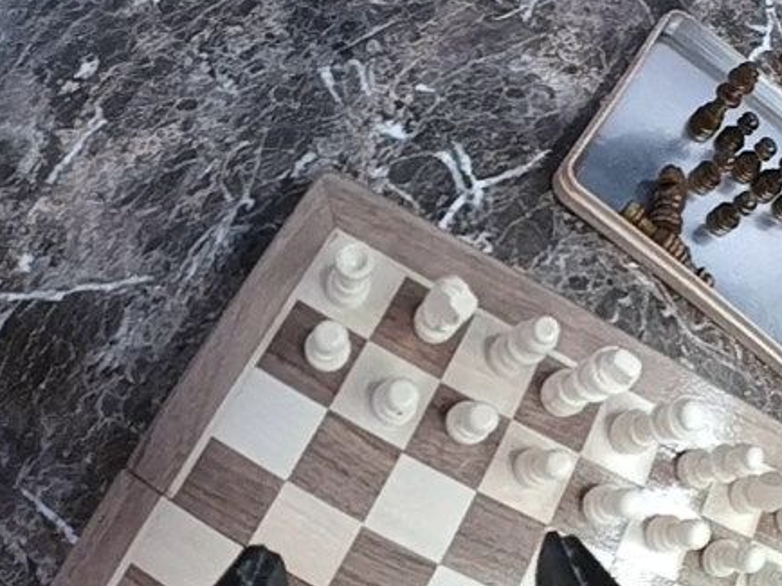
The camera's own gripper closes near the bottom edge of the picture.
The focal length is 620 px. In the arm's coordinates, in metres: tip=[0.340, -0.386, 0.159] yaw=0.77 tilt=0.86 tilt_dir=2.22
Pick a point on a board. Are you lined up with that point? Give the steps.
Board: at (404, 529)
Going straight down, the gripper lands at: (364, 540)
Gap right in the image ≈ 0.015 m
Gap up in the image ≈ 0.004 m
Image right, in the arm's axes = (cos(yaw), sin(yaw)) = (cos(0.77), sin(0.77)) = (0.718, 0.696)
Image up, in the arm's axes = (-sin(yaw), cos(yaw)) = (-0.696, 0.718)
Move = gap right * image right + gap up * image up = 0.015 * (0.718, 0.696) + 0.004 * (-0.696, 0.718) = (0.008, 0.013) m
New position = tip + move = (0.340, -0.386) + (0.008, 0.013) = (0.348, -0.373) m
Distance to move = sqrt(0.008^2 + 0.013^2) = 0.015 m
Lined up (within 0.02 m)? 0.015 < 0.02, so yes
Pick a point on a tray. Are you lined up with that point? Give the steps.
Tray: at (777, 271)
Going straight down, the gripper lands at: (364, 540)
Gap right in the image ≈ 0.223 m
Gap up in the image ≈ 0.118 m
Image right, in the arm's axes = (cos(yaw), sin(yaw)) = (cos(0.77), sin(0.77)) = (0.718, 0.696)
Image up, in the arm's axes = (-sin(yaw), cos(yaw)) = (-0.696, 0.718)
Move = gap right * image right + gap up * image up = 0.223 * (0.718, 0.696) + 0.118 * (-0.696, 0.718) = (0.078, 0.240) m
New position = tip + move = (0.340, -0.386) + (0.078, 0.240) = (0.418, -0.146) m
Distance to move = sqrt(0.078^2 + 0.240^2) = 0.252 m
Lined up (within 0.02 m)? 0.252 >= 0.02, so no
